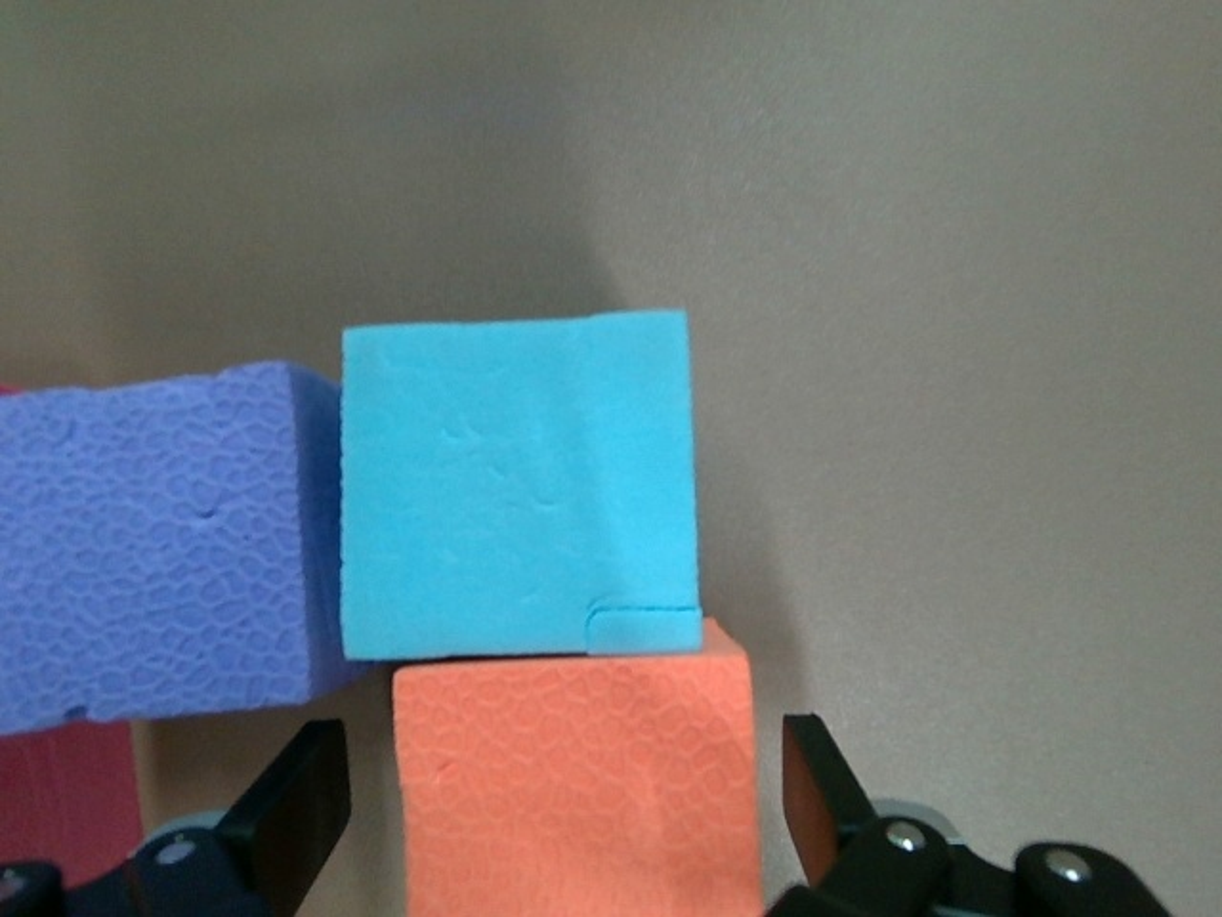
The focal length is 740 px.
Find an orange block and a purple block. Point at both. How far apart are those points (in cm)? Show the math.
Orange block: pixel (583, 784), depth ≈ 11.8 cm
Purple block: pixel (172, 507), depth ≈ 12.8 cm
Offset across the image ≈ 8.4 cm
Depth offset = 12.8 - 11.8 = 1.0 cm
Straight-line distance = √(offset across the image² + depth offset²) = √(8.4² + 1.0²) = 8.5 cm
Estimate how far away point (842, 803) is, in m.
0.115
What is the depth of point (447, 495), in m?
0.127
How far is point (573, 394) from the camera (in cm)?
12.8
